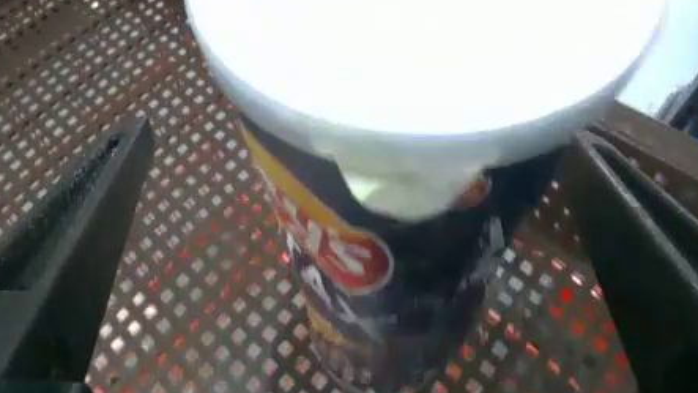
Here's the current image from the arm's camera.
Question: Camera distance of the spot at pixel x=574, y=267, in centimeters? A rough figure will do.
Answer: 27 centimeters

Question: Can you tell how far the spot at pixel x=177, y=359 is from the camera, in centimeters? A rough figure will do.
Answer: 26 centimeters

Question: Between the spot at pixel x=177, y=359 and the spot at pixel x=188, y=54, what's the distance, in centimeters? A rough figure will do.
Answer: 20 centimeters

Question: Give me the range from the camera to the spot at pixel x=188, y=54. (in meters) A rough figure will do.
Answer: 0.34 meters

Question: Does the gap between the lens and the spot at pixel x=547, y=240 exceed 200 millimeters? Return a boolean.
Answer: True

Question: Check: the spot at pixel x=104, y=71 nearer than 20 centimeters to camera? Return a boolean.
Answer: False

